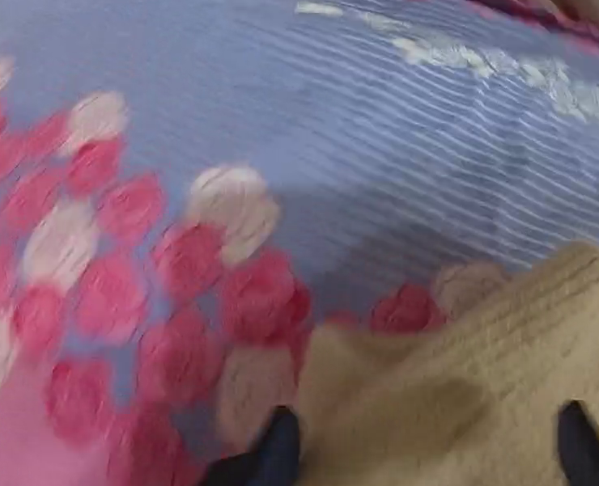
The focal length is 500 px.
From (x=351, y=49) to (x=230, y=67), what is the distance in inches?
2.32

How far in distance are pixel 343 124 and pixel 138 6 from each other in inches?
6.05

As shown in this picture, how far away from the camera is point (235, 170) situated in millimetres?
202

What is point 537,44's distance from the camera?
0.810 feet

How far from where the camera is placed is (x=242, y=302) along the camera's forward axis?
0.580 feet

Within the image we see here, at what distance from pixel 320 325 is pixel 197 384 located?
0.157ft

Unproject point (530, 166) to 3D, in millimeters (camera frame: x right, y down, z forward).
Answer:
(99, -35, 200)

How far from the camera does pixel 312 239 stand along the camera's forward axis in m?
0.187

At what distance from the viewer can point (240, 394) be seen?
16.2cm

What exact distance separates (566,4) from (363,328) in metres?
0.263

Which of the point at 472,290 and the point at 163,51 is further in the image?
the point at 163,51

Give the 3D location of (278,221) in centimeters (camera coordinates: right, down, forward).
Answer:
(-0.8, -0.8, 19.1)

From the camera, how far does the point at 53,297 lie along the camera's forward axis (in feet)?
0.591

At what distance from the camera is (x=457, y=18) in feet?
0.833

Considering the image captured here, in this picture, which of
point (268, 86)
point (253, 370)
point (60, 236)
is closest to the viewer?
point (253, 370)

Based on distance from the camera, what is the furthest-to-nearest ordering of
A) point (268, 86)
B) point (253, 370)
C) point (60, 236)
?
point (268, 86), point (60, 236), point (253, 370)

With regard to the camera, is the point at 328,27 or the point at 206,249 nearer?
the point at 206,249

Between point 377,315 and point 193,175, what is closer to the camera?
point 377,315

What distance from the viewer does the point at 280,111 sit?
0.705 ft

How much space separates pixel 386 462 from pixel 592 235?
0.437 feet

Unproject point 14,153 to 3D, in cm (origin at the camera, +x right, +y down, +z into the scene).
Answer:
(-14.4, -4.5, 21.5)

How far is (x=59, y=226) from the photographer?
19.4cm

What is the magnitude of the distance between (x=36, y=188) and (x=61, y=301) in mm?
59
